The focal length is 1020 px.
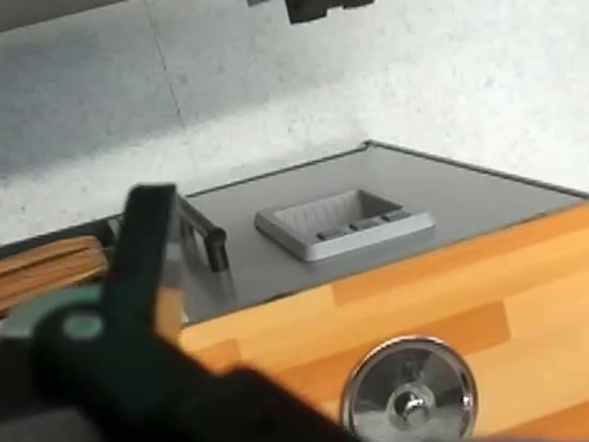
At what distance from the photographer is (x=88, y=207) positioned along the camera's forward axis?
47.89 inches

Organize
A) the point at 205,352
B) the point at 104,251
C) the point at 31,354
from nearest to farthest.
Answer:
the point at 31,354, the point at 205,352, the point at 104,251

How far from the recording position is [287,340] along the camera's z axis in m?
0.67

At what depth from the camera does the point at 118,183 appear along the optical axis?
1.22 m

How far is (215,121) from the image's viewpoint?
1.24 meters

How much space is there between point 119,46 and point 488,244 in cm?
63.9

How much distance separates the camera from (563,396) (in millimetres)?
731

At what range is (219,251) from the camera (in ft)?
2.71

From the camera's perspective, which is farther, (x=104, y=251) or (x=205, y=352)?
(x=104, y=251)

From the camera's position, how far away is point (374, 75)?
4.180ft

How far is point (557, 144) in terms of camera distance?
1353mm

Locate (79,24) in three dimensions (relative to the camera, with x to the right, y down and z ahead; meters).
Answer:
(-0.252, -0.232, 1.179)

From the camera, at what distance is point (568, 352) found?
727mm

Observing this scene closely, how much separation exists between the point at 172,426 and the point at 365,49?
119.7cm

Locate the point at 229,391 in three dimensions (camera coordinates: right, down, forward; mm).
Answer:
(-6, 16, 100)

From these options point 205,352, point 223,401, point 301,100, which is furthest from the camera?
point 301,100

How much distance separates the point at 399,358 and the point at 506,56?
2.379ft

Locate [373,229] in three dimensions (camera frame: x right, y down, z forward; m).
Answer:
(0.060, 0.006, 0.782)

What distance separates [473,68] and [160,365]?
48.72 inches

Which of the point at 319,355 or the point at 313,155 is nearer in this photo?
the point at 319,355

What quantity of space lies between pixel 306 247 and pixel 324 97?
0.51 metres

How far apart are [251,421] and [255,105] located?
3.808 ft

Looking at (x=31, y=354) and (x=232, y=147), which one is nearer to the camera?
(x=31, y=354)
